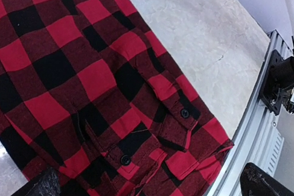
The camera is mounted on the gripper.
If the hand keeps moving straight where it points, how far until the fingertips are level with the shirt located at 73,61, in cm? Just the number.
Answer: 15.2
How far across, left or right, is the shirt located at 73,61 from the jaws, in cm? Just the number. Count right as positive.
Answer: -8.2
